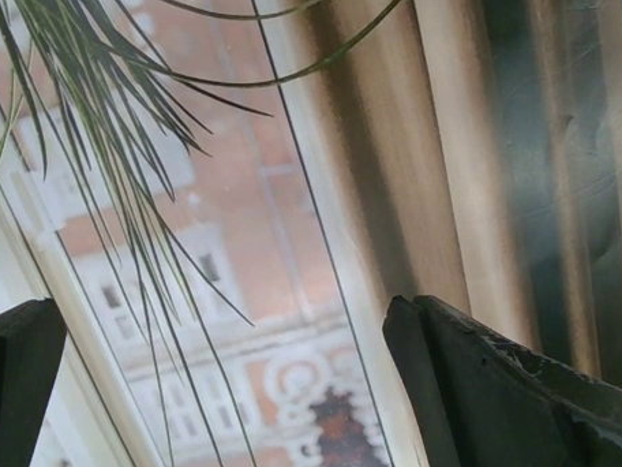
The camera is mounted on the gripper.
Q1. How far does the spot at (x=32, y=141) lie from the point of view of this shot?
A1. 207 mm

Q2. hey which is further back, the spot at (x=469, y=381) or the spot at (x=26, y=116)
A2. The spot at (x=26, y=116)

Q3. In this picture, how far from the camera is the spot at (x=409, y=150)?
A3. 210 mm

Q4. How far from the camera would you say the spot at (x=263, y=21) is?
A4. 192 mm

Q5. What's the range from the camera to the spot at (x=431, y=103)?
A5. 203 mm

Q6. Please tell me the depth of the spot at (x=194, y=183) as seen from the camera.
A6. 213 mm

